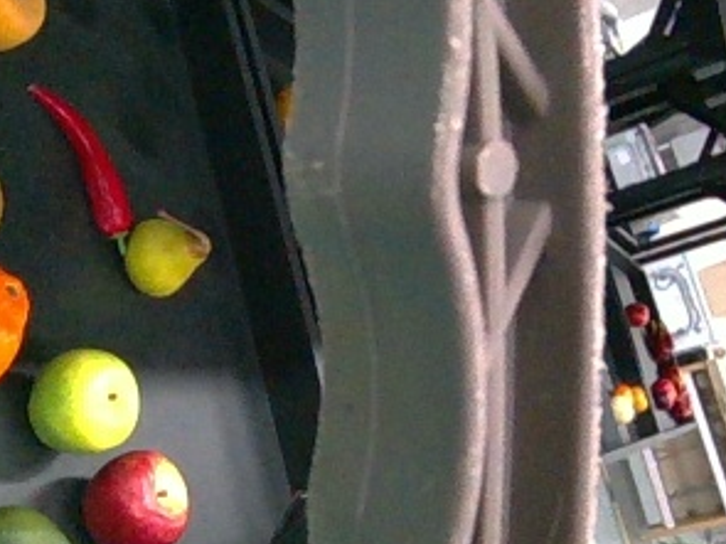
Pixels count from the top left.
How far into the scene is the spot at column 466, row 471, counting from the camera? About 0.063 m
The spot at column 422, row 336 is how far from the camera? About 0.065 m
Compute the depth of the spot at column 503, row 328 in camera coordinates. About 0.067 m
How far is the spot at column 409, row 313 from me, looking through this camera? About 0.065 m
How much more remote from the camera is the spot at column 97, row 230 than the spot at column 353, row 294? About 0.802 m
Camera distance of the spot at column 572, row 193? About 0.068 m
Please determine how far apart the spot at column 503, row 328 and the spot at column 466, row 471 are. About 0.010 m
